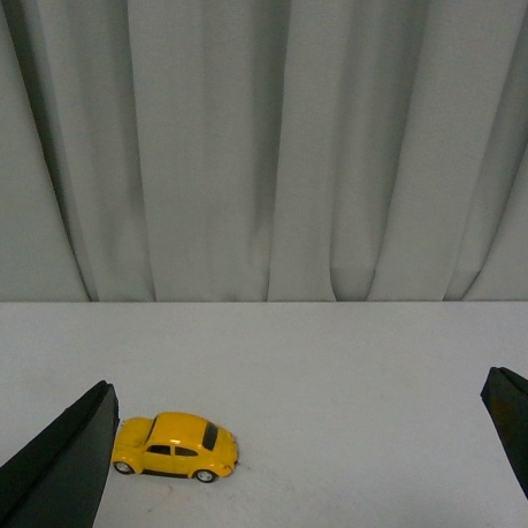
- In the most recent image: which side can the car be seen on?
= left
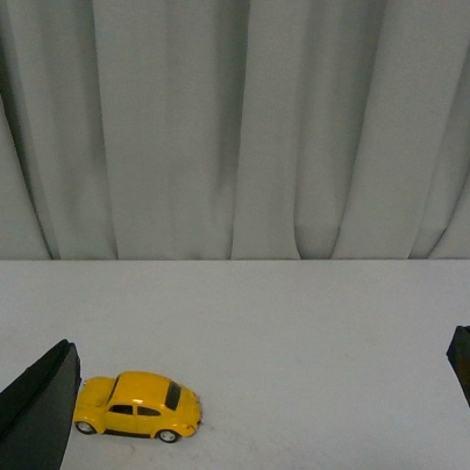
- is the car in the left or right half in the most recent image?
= left
